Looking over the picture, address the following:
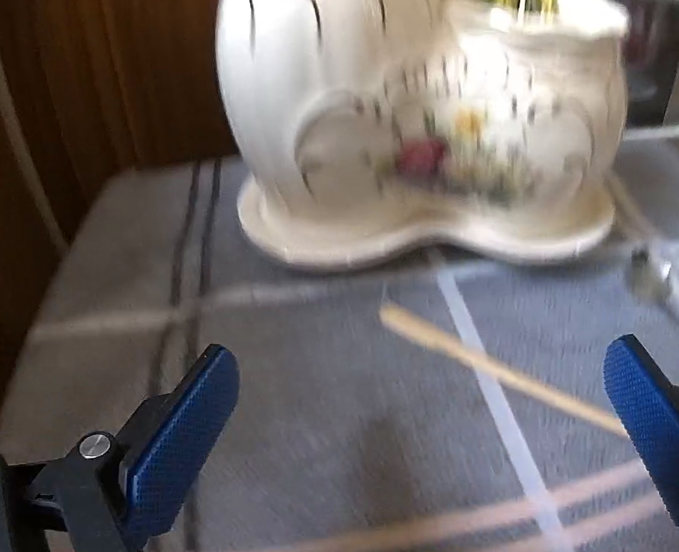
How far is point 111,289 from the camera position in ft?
0.711

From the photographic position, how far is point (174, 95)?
419 mm

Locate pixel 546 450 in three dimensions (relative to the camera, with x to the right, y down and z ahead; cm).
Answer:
(6.9, 6.3, 14.2)

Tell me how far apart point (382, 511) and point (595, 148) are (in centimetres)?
15.0

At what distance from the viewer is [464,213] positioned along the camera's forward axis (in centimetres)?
19.0

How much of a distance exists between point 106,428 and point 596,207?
23.6cm

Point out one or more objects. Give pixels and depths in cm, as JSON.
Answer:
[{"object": "striped cloth", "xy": [349, 472], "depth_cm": 14.7}, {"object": "loose chopstick", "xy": [498, 375], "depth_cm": 16.7}, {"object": "ceramic holder", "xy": [424, 120], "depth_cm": 15.4}]

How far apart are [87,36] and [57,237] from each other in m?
0.244

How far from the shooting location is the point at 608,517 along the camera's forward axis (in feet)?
0.389

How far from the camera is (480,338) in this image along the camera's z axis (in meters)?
0.181

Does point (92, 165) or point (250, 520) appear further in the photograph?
point (92, 165)

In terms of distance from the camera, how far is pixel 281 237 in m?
0.202

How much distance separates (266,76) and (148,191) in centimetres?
17.1

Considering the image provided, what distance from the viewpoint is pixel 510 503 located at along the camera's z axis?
0.130m

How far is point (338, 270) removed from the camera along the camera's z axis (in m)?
0.217

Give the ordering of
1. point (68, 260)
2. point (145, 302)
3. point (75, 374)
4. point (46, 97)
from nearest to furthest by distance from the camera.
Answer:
point (75, 374) → point (145, 302) → point (68, 260) → point (46, 97)

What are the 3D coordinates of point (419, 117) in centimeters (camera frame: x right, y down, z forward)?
(2.7, -5.5, 15.3)

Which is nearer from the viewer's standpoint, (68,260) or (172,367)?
(172,367)
